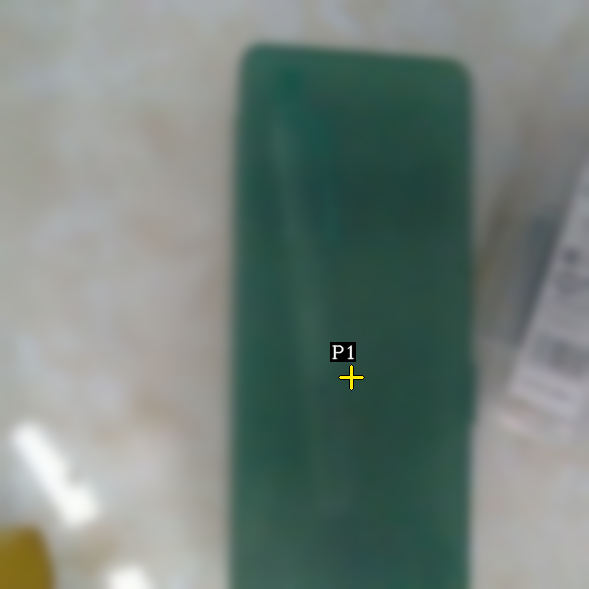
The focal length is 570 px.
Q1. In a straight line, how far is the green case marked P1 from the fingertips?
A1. 72 mm

